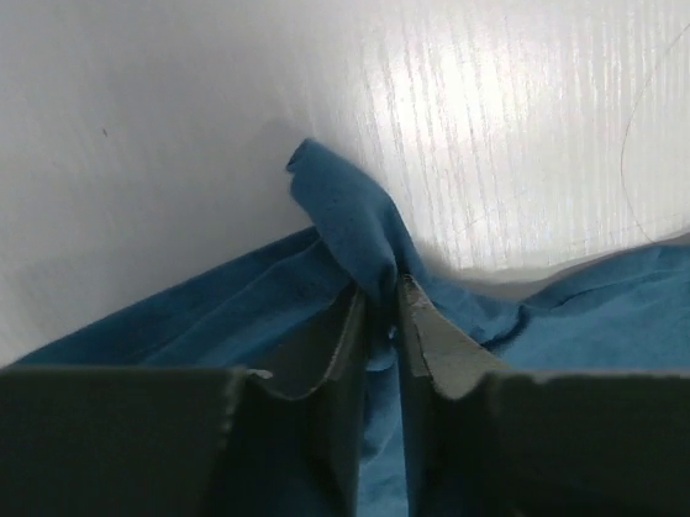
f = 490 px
the cloth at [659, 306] L/R of the fingertips = Right.
